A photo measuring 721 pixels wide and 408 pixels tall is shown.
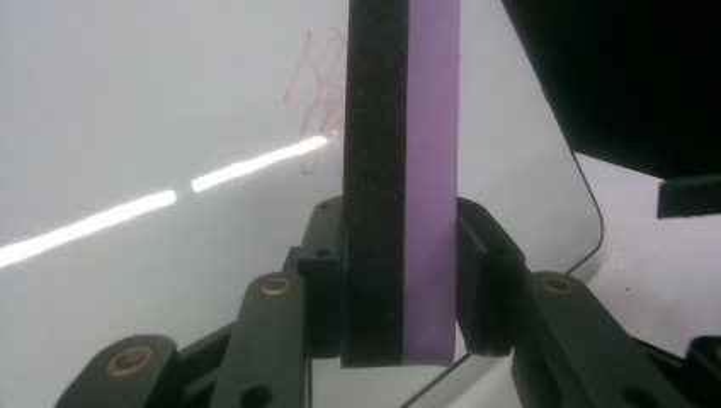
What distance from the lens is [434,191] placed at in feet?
0.276

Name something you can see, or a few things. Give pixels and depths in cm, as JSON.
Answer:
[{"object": "red scribble", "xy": [318, 94], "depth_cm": 22.4}, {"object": "eraser", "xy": [405, 170], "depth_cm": 8.4}]

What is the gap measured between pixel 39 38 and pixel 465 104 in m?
0.252

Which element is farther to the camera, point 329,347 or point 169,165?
point 169,165

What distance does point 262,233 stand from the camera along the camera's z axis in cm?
19.0

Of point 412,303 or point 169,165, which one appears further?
point 169,165

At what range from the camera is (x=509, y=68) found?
31.3 centimetres

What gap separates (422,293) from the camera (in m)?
0.084

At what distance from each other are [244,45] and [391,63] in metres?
0.157

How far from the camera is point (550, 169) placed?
30.5cm

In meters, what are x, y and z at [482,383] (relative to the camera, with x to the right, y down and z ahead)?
(0.081, 0.119, 0.241)

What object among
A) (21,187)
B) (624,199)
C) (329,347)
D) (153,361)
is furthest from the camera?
(624,199)

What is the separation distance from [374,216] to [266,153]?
131 mm

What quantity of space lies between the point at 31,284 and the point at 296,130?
0.453ft

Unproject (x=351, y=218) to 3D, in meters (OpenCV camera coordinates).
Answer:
(-0.002, 0.004, 0.086)

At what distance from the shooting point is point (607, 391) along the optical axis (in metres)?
0.047

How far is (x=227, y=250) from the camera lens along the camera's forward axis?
18.0 cm

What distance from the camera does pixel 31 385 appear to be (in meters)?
0.139
